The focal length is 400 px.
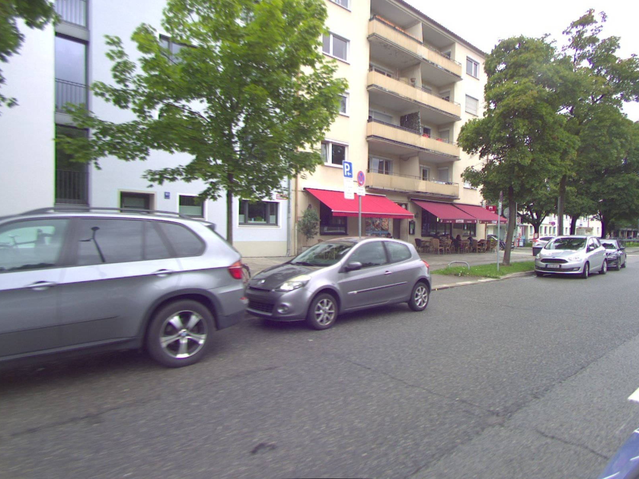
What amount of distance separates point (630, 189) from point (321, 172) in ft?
124

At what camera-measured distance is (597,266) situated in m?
15.2

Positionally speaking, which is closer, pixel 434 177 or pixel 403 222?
pixel 403 222

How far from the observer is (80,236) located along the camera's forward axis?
413 cm

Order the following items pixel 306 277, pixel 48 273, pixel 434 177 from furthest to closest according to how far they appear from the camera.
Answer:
pixel 434 177, pixel 306 277, pixel 48 273

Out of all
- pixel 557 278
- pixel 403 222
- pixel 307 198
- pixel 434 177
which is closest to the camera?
pixel 557 278

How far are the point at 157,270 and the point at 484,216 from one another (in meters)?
25.7

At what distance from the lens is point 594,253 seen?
1478 centimetres

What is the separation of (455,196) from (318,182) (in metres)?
11.9

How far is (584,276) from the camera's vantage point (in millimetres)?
14648

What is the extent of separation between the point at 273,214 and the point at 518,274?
11195mm

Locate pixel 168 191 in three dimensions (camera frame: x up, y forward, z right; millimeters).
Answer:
(1766, 15140, -5717)

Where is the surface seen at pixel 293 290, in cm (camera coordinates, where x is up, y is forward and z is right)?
(-76, 619, -40)

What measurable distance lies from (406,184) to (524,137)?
852 cm

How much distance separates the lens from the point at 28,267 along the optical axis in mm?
3902

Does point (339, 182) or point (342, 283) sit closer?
point (342, 283)

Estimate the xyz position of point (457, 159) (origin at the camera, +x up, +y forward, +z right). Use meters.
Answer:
(5.51, 27.94, 9.88)

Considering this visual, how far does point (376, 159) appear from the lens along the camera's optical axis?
27.5m

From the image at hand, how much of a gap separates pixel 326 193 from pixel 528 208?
42.5 m

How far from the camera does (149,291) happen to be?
4.45 meters

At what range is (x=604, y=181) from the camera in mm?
42035

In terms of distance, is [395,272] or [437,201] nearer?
[395,272]

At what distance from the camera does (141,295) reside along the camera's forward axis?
4392 millimetres
